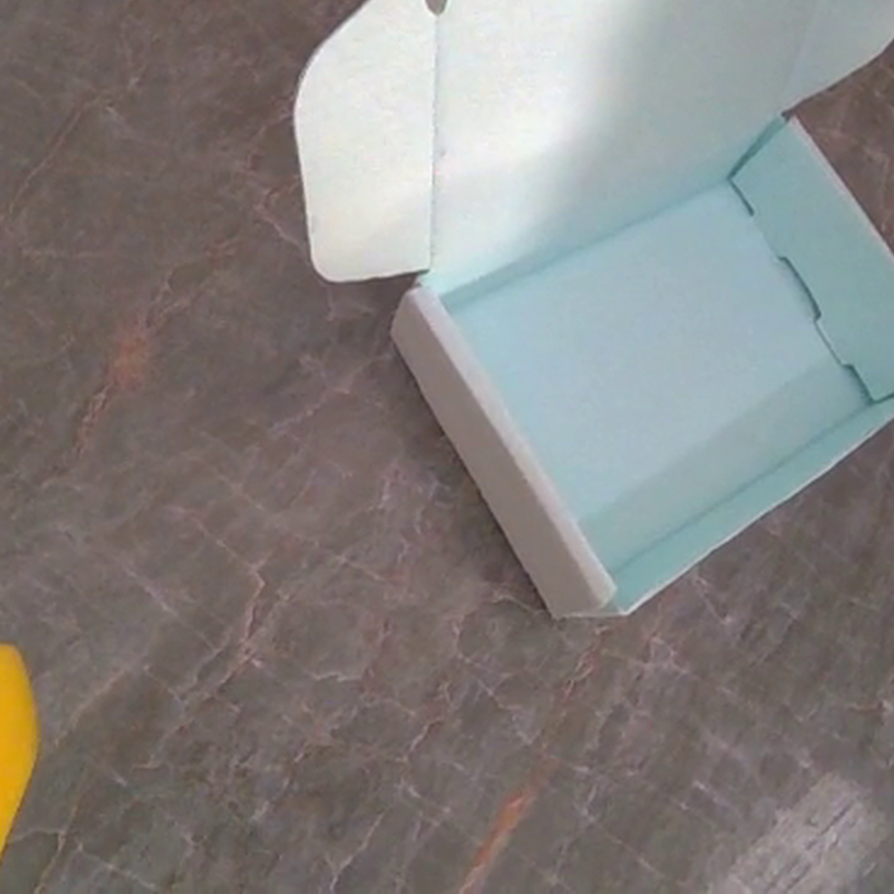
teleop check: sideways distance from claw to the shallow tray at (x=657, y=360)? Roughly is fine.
Best guess: 0.05 m right.

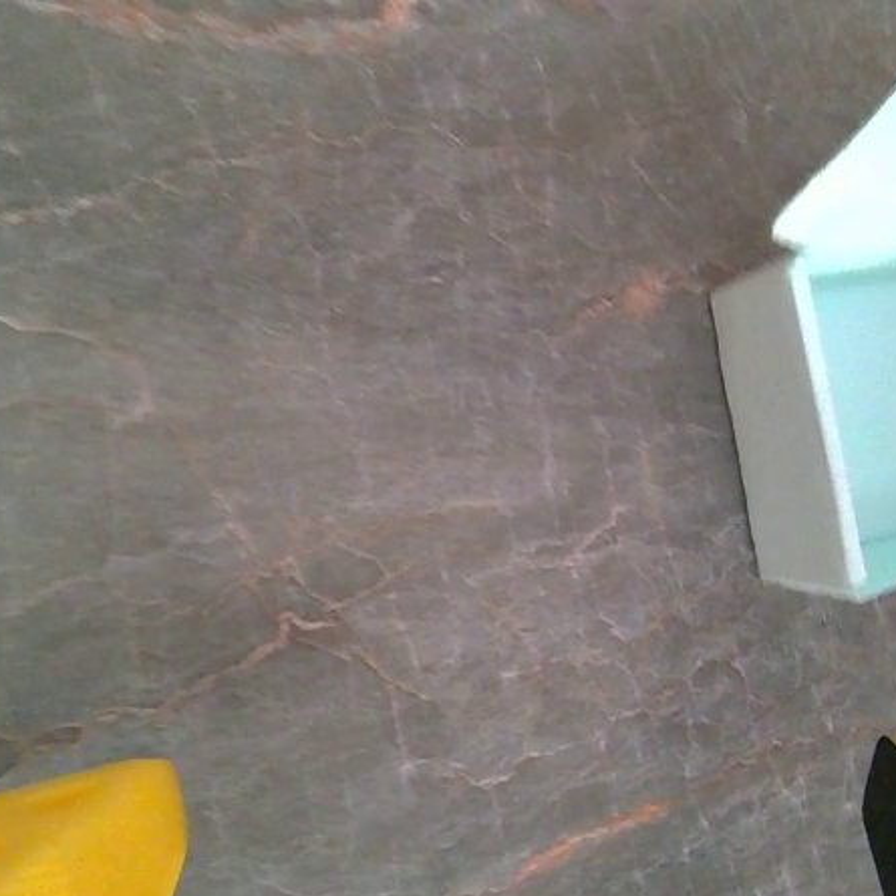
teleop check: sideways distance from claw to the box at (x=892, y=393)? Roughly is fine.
Best guess: 0.14 m right.

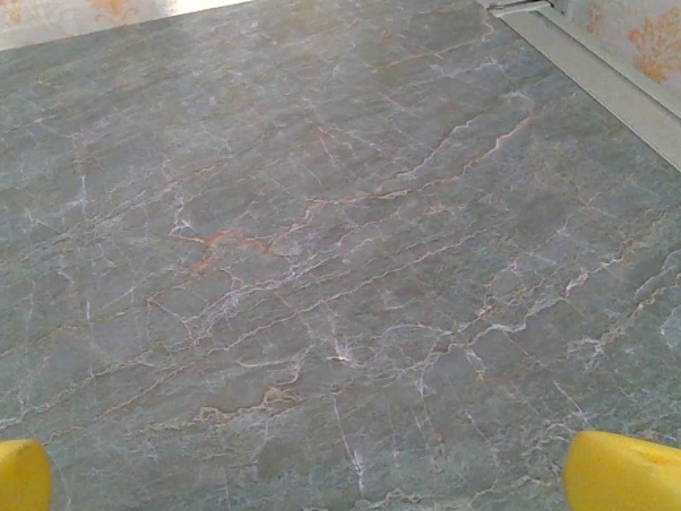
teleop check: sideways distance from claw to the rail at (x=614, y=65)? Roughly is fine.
Best guess: 0.20 m right.

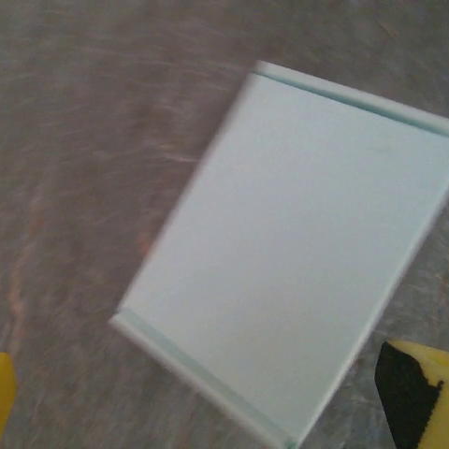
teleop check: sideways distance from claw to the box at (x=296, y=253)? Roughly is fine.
Best guess: 0.05 m right.

